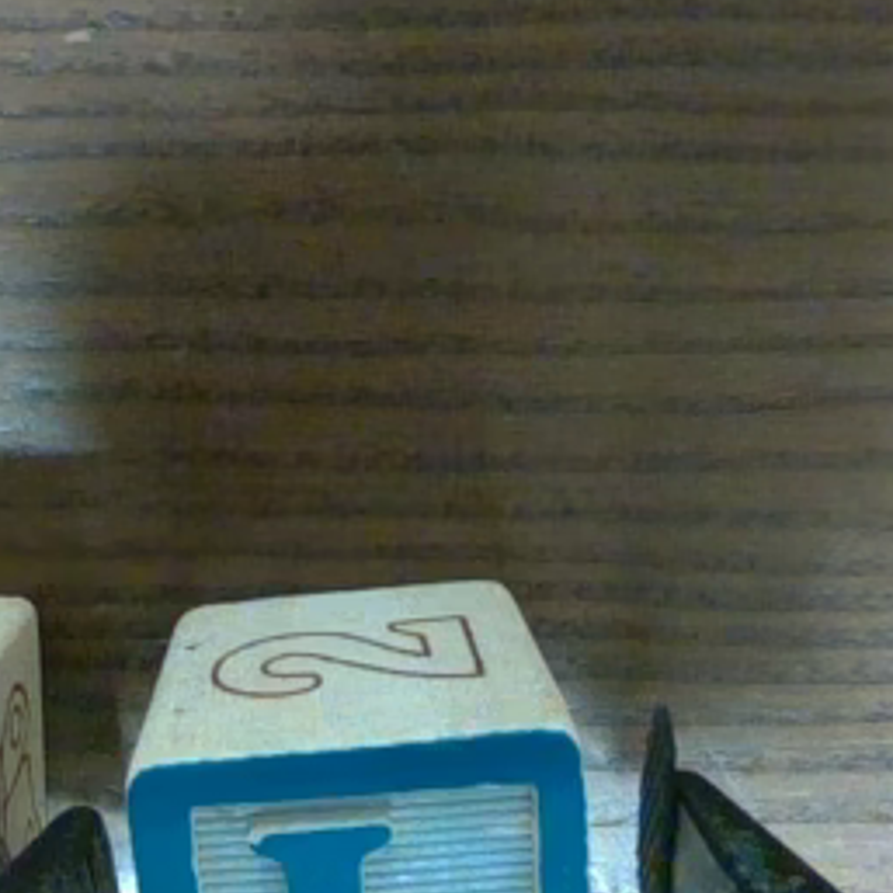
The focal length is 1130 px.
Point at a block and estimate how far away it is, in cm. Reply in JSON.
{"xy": [352, 783], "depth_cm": 7.3}
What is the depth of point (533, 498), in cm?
10.0
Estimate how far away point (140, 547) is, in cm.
10.0
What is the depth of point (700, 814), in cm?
8.4
